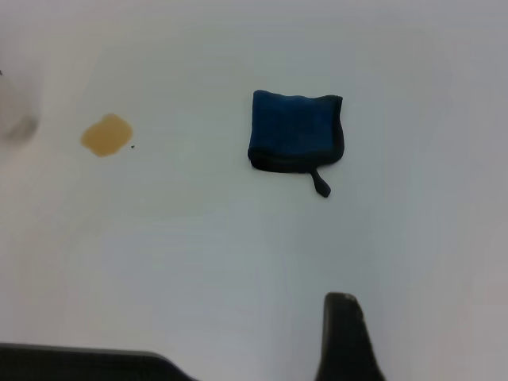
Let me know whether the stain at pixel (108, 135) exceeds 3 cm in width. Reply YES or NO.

YES

